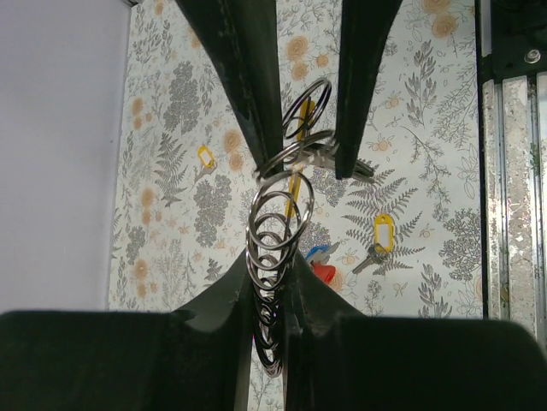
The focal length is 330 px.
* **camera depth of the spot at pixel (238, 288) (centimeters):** 9.3
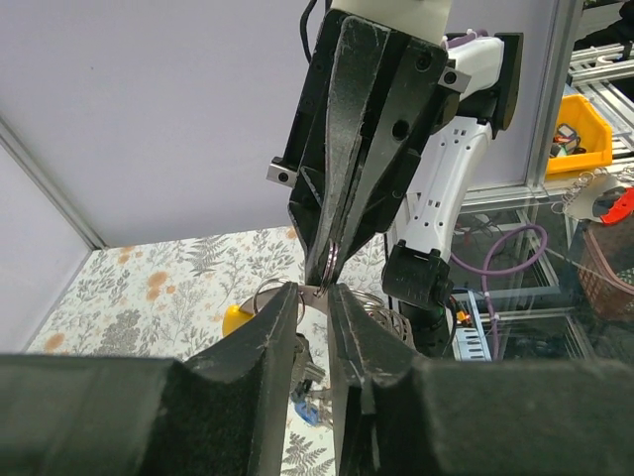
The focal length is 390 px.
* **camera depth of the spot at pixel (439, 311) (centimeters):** 56.1
